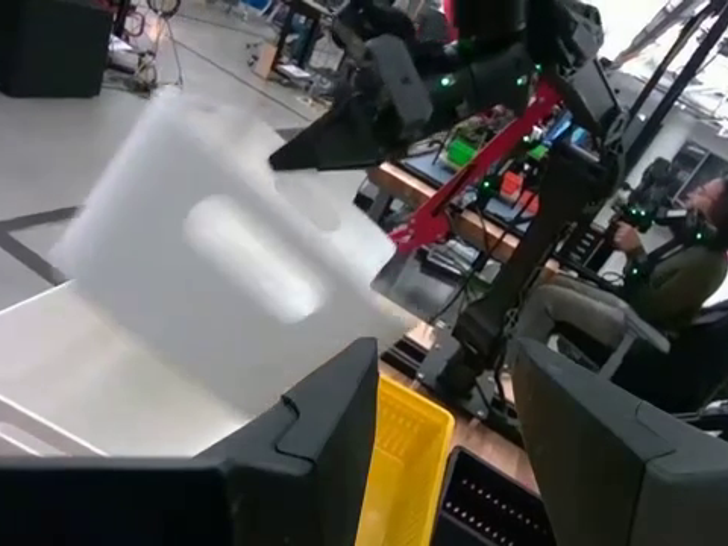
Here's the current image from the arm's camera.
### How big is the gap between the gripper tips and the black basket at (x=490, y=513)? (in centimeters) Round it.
Approximately 32 cm.

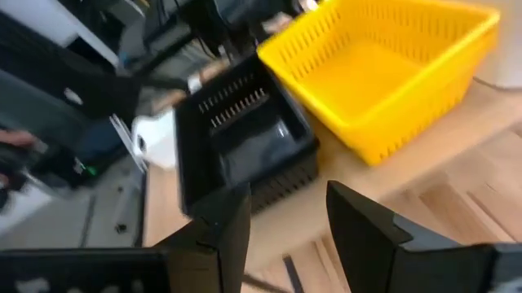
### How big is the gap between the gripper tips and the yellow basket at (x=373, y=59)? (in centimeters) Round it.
Approximately 21 cm.

